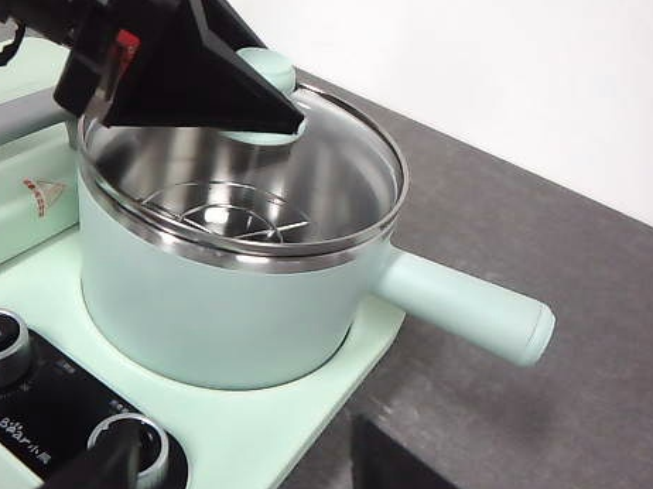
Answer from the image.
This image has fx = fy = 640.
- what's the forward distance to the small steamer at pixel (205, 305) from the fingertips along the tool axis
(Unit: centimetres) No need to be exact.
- 15 centimetres from the fingertips.
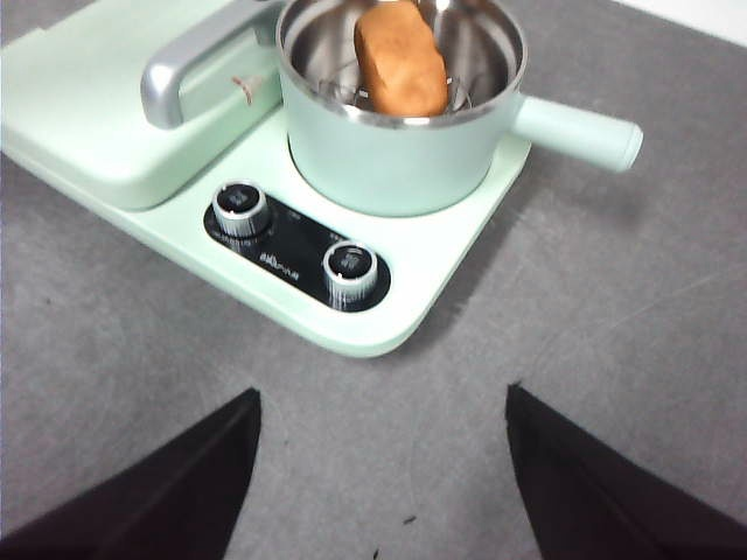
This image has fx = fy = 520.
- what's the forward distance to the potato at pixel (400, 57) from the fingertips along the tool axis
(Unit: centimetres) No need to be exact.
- 25 centimetres from the fingertips.
